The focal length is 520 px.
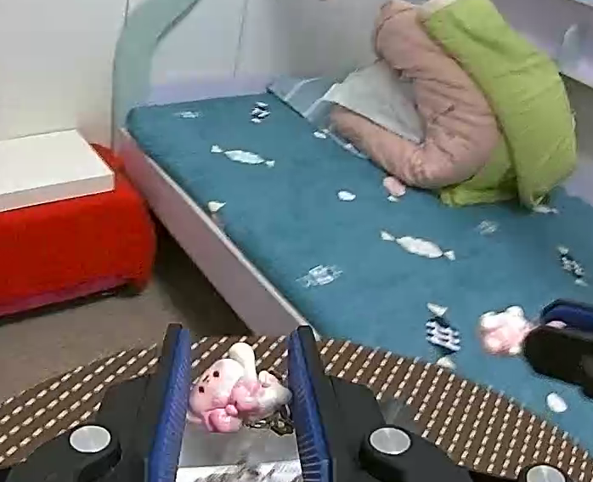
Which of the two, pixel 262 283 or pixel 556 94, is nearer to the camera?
pixel 262 283

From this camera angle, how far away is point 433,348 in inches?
34.45

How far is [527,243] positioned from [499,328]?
4.021ft

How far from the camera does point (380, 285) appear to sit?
1.00 metres

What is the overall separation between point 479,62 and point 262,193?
677 millimetres

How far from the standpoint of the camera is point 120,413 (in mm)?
86

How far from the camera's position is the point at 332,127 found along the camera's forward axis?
61.56 inches

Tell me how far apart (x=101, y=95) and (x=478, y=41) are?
1.08 metres

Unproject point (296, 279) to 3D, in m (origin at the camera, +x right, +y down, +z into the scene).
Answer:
(0.001, 0.070, 0.965)

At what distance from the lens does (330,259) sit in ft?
3.40

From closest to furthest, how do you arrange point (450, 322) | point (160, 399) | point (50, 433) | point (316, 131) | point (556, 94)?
1. point (160, 399)
2. point (50, 433)
3. point (450, 322)
4. point (556, 94)
5. point (316, 131)

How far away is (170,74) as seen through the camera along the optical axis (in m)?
1.48

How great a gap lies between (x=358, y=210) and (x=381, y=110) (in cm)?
37.4

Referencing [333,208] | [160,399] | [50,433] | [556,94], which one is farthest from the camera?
[556,94]

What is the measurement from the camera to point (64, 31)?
47.87 inches

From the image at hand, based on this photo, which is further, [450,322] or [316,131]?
[316,131]

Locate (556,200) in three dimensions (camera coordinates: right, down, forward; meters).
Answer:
(0.836, -0.119, 1.525)

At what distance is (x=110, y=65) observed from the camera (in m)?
1.35

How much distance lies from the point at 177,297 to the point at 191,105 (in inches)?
22.88

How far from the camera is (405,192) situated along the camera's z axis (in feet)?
4.45

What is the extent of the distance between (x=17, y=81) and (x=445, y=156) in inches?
45.24

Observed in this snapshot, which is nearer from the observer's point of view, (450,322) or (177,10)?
(450,322)

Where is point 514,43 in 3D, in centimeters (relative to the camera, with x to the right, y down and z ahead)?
(62.7, -53.9, 130.6)
